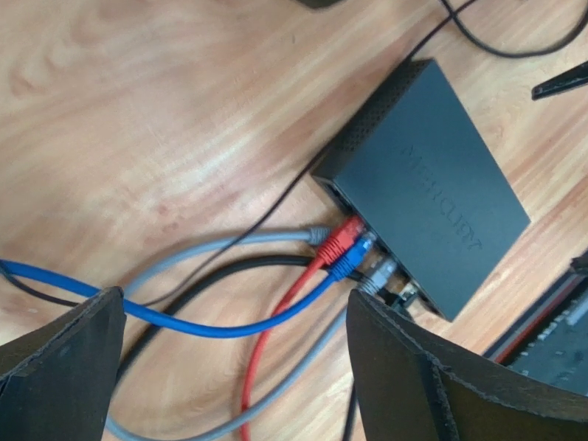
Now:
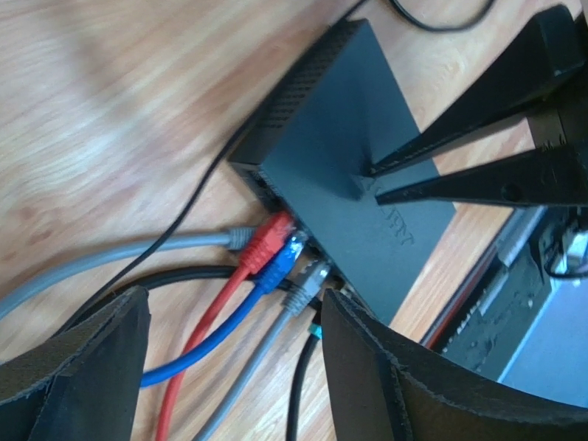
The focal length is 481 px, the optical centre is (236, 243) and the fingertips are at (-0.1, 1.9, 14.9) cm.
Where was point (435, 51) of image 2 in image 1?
[515, 75]
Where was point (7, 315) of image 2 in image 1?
[146, 280]
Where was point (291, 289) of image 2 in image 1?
[361, 279]
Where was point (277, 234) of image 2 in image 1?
[348, 234]
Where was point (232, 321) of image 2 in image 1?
[305, 301]
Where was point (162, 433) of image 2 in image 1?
[249, 382]
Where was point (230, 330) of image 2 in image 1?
[301, 308]
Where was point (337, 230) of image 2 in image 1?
[403, 233]
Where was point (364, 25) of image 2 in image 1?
[431, 63]
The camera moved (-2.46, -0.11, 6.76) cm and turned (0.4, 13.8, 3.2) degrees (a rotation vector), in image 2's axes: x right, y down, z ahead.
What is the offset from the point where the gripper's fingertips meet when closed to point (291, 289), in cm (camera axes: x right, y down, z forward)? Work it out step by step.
Match in image 1: (361, 279)
Lens distortion: small
Without the rotation = (361, 279) rotated by (-0.4, -13.8, -3.2) degrees = (244, 278)
Disparity in x = 244 - 291 = -47 px
Pixels from centre = 244 - 236 = 8 px
Depth = (focal length * move right - pixels from centre * move ahead) / disparity = (481 * (-2.46) - 8 * 6.76) / (-47) = (-1183.26 - 54.08) / (-47) = -1237.34 / (-47) = 26.3 cm
Right of the camera = (x - centre x) * depth / focal length = (291 - 236) * 26.3 / 481 = 3.0 cm
Down from the camera = (y - centre y) * depth / focal length = (289 - 243) * 26.3 / 481 = 2.5 cm
From the fingertips = (right, down, depth) - fingertips = (3.0, 2.5, 26.3) - (-0.1, 1.9, 14.9) = (3.1, 0.6, 11.4) cm
Between the fingers? no
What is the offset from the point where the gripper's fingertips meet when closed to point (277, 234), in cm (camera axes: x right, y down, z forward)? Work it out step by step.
Match in image 1: (348, 234)
Lens distortion: small
Without the rotation = (348, 234) rotated by (-0.4, -13.8, -3.2) degrees = (230, 235)
Disparity in x = 230 - 277 = -47 px
Pixels from centre = 230 - 236 = -6 px
Depth = (focal length * move right - pixels from centre * move ahead) / disparity = (481 * (-2.46) - (-6) * 6.76) / (-47) = (-1183.26 - (-40.56)) / (-47) = -1142.7 / (-47) = 24.3 cm
Right of the camera = (x - centre x) * depth / focal length = (277 - 236) * 24.3 / 481 = 2.1 cm
Down from the camera = (y - centre y) * depth / focal length = (234 - 243) * 24.3 / 481 = -0.5 cm
From the fingertips = (right, down, depth) - fingertips = (2.1, -0.5, 24.3) - (-0.1, 1.9, 14.9) = (2.2, -2.4, 9.4) cm
Between the fingers? no
